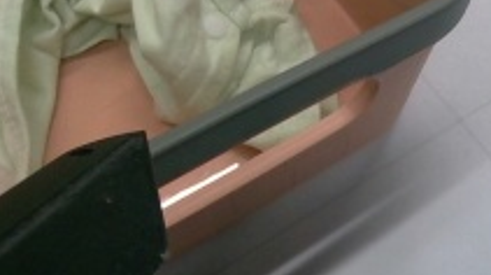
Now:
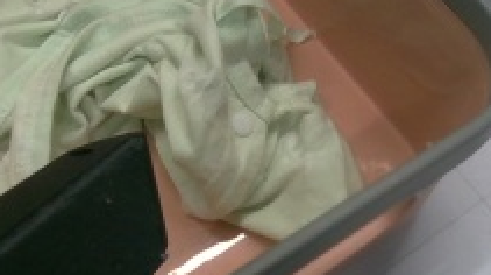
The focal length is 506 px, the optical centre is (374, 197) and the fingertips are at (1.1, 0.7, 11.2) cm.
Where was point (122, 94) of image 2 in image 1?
out of view
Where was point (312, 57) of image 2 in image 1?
out of view
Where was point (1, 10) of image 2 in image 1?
out of view
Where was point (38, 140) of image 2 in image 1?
[7, 31]
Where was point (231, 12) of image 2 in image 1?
out of view
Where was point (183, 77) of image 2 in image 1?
out of view
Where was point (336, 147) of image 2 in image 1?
[311, 59]
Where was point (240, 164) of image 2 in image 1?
[211, 64]
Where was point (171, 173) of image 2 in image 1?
[143, 75]
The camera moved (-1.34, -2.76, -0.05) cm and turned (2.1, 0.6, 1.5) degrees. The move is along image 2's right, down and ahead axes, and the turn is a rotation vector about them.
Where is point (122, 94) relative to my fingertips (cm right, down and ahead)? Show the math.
Match in image 1: out of view, so can't triangulate
Depth ≈ 19.5 cm
Right of the camera = (x − centre x) × depth / focal length = (122 − 374) × 19.5 / 506 = -9.7 cm
Down from the camera = (y − centre y) × depth / focal length = (94 − 197) × 19.5 / 506 = -4.0 cm
From the fingertips = (right, down, depth) − fingertips = (-9.7, -4.0, 19.5) − (1.1, 0.7, 11.2) = (-10.8, -4.7, 8.3) cm
Between the fingers? no
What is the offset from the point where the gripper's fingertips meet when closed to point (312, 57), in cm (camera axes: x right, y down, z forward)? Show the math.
Match in image 1: out of view, so can't triangulate
Depth ≈ 24.5 cm
Right of the camera = (x − centre x) × depth / focal length = (312 − 374) × 24.5 / 506 = -3.0 cm
Down from the camera = (y − centre y) × depth / focal length = (57 − 197) × 24.5 / 506 = -6.8 cm
From the fingertips = (right, down, depth) − fingertips = (-3.0, -6.8, 24.5) − (1.1, 0.7, 11.2) = (-4.1, -7.5, 13.3) cm
Between the fingers? no
